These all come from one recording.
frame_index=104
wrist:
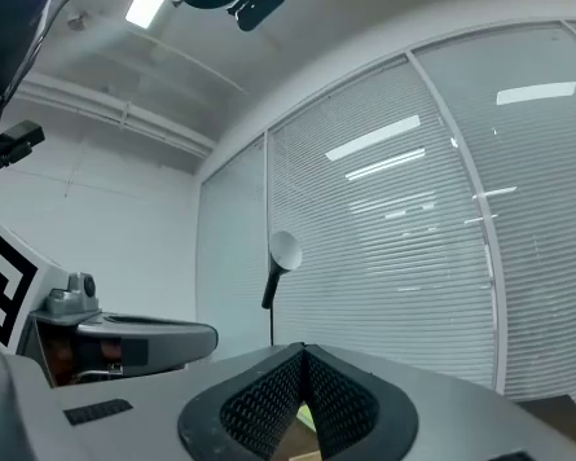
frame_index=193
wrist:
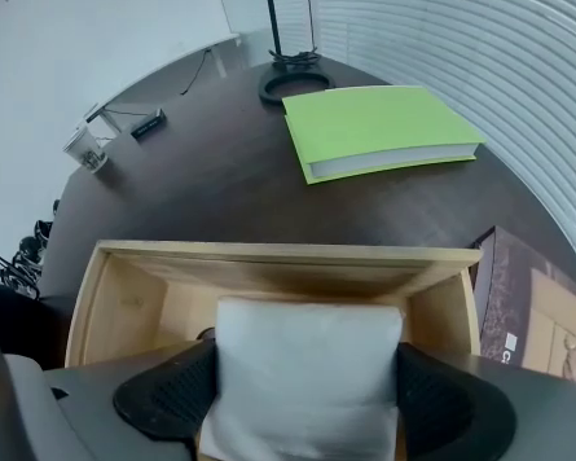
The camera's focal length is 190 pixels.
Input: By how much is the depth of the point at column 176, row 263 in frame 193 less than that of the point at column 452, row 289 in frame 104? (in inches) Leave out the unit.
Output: 15.5
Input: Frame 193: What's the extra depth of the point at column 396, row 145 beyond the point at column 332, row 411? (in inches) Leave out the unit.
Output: 4.9
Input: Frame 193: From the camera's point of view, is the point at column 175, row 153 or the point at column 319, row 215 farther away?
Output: point at column 175, row 153
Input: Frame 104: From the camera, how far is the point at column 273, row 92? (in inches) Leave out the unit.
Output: 56.9
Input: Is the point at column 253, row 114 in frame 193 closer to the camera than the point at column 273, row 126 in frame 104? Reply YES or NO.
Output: YES
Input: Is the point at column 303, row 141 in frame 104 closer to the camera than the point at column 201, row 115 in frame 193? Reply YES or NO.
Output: NO
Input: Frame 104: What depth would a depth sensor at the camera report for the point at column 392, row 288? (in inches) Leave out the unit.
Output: 25.7
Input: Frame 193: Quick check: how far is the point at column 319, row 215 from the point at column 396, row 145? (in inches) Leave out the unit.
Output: 4.6
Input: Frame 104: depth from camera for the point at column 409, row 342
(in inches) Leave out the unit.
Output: 22.2
